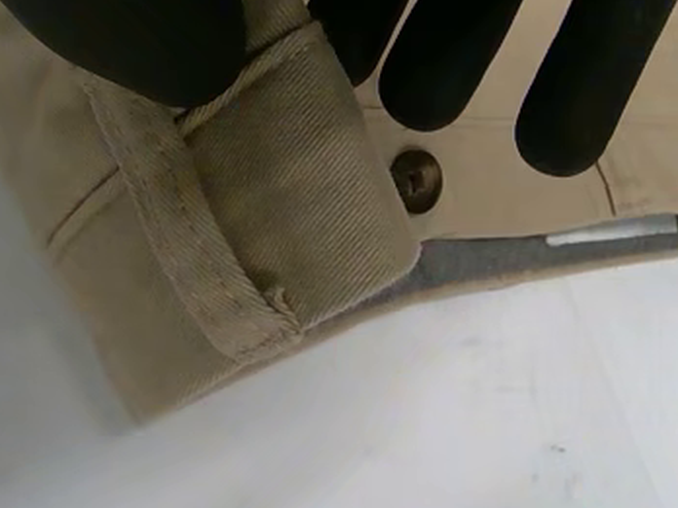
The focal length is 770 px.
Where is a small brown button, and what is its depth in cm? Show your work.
Pixel: (417, 174)
Edge pixels: (407, 150), (431, 210)
Span in pixels = √((431 − 407)² + (210 − 150)²) = 65 px
True span ≈ 2.0 cm
Distance from the camera = focal length × true span ÷ span in pixels = 770 × 2.0 ÷ 65 = 23.7 cm
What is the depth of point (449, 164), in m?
0.247
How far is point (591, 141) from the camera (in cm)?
12.6
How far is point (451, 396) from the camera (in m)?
0.220
